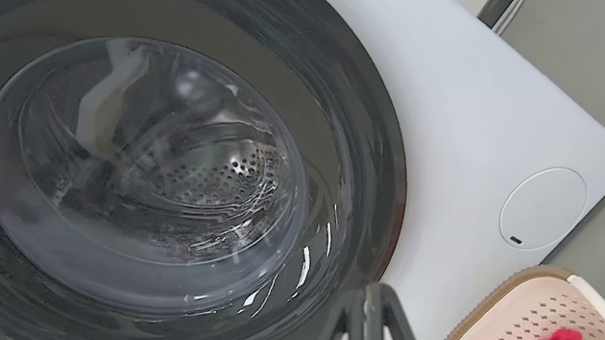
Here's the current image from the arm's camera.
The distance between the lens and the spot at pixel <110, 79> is 46 cm.
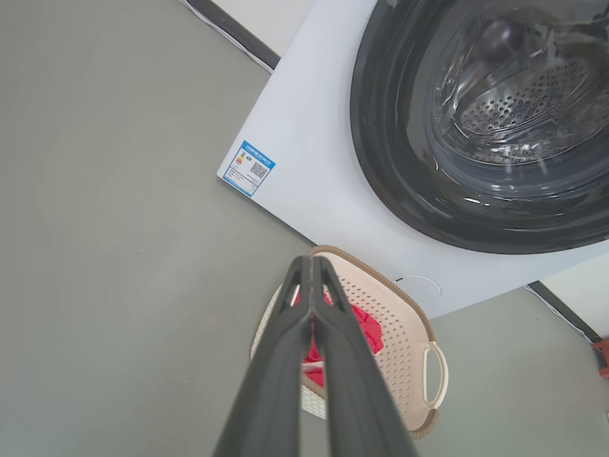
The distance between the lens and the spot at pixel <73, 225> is 48 cm.
